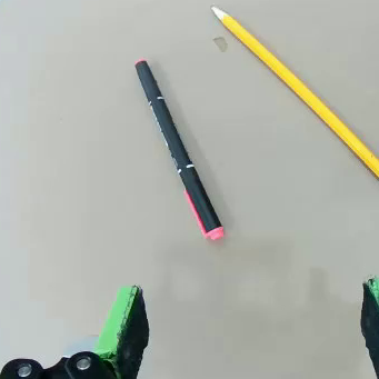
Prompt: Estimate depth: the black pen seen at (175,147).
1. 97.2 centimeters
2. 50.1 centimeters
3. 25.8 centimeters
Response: 3

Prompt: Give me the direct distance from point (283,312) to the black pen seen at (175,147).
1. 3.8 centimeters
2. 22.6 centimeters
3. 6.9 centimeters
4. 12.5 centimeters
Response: 4

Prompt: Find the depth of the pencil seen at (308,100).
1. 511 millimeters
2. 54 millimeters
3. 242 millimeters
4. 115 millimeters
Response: 3

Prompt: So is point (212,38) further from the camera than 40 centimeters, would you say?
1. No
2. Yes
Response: 1

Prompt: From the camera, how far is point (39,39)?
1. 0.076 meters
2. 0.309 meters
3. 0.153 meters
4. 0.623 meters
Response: 2

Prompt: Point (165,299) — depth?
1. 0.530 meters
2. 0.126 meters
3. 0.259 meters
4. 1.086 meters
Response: 3

